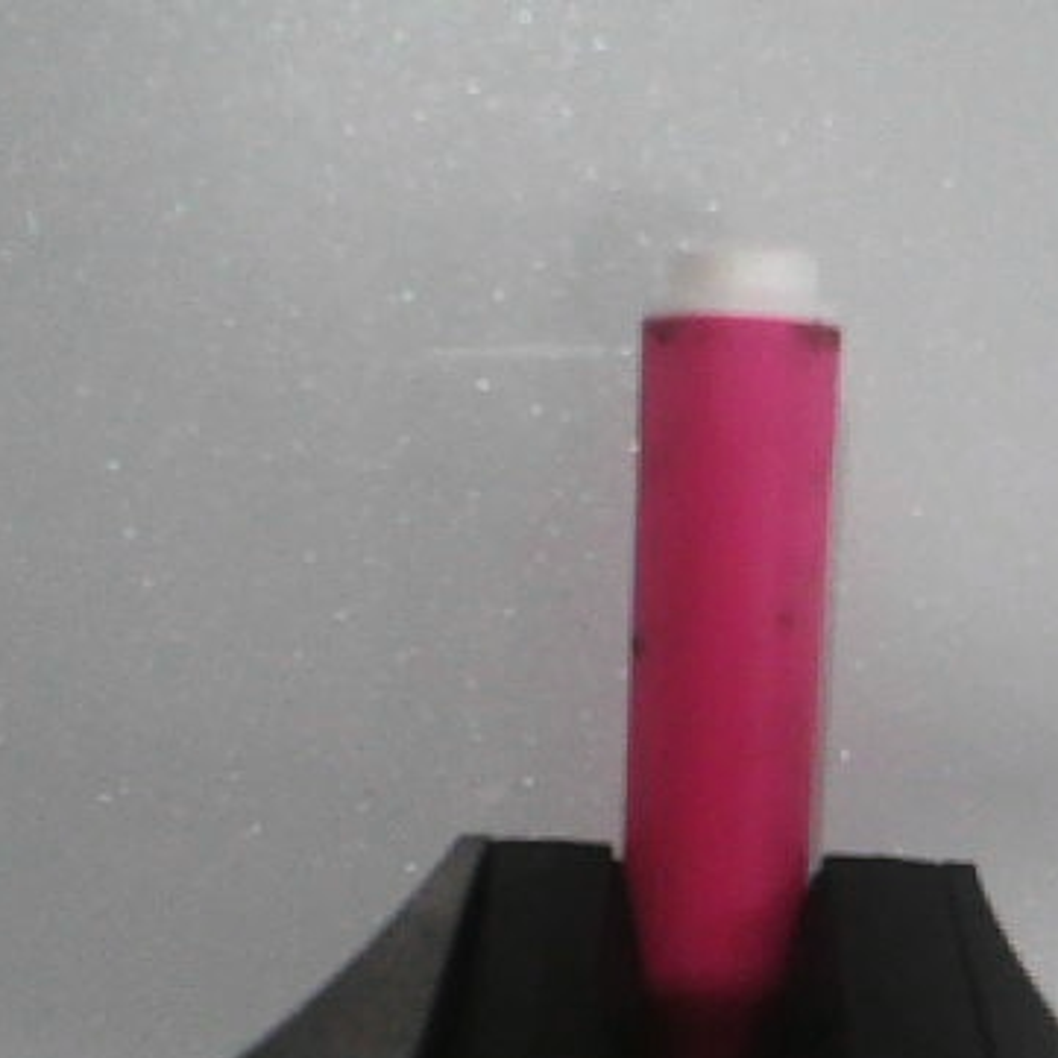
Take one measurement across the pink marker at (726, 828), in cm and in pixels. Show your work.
Actual size ≈ 1.3 cm
Edge pixels: (628, 825), (810, 831)
Size in pixels = √((810 − 628)² + (831 − 825)²) = 182 px
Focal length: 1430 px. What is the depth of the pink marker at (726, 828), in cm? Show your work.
Depth = focal length × actual size ÷ size in pixels = 1430 × 1.3 ÷ 182 = 10.2 cm
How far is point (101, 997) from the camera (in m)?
0.15
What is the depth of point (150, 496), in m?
0.14
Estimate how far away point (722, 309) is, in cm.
9.7
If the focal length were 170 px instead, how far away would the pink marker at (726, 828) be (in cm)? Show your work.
Depth = focal length × actual size ÷ size in pixels = 170 × 1.3 ÷ 182 = 1.2 cm
